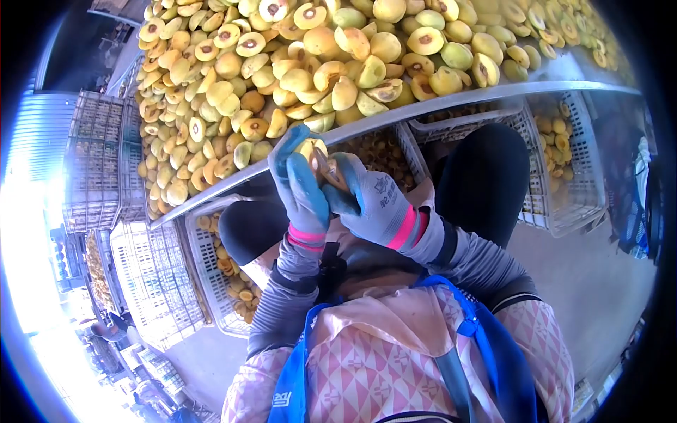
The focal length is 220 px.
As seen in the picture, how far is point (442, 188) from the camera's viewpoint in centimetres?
36.7

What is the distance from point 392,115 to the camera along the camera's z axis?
1.040 ft

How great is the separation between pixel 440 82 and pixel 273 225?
0.398 m

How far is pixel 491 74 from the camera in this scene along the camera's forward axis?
23.8 centimetres

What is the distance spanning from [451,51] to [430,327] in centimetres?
40.8

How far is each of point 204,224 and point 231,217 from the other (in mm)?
532

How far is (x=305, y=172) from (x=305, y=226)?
0.072 meters

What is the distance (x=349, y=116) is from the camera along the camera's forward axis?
0.367 metres

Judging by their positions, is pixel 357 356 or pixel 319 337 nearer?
pixel 357 356

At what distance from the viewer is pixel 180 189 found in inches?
18.11

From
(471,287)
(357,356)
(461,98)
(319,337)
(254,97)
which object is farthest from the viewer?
(254,97)

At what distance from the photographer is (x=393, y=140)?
706 millimetres

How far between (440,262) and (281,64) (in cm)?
43.0

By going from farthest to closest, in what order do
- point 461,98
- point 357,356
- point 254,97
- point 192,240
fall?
point 192,240 → point 254,97 → point 461,98 → point 357,356

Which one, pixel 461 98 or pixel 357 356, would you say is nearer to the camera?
pixel 357 356

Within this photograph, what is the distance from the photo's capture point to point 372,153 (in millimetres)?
740

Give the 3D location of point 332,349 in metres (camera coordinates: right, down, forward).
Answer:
(0.001, 0.157, 0.206)

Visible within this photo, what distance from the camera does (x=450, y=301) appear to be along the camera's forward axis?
0.215 m

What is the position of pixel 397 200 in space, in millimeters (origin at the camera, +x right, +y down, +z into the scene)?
(77, -11, 244)

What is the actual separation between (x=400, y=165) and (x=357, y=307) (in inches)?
23.14

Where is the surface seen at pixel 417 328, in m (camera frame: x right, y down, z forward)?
(0.095, 0.132, 0.200)

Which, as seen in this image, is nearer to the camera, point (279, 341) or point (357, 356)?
point (357, 356)

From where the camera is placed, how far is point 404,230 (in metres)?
0.245
